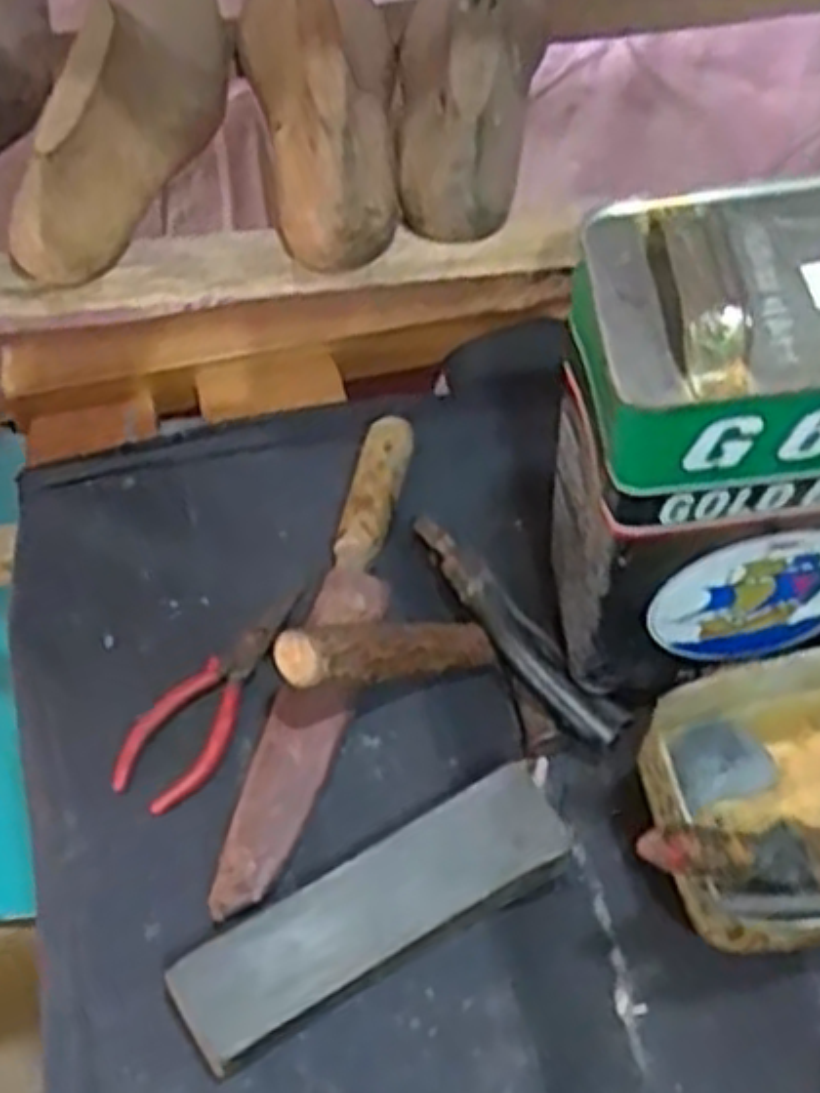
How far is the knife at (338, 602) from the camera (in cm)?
66.4
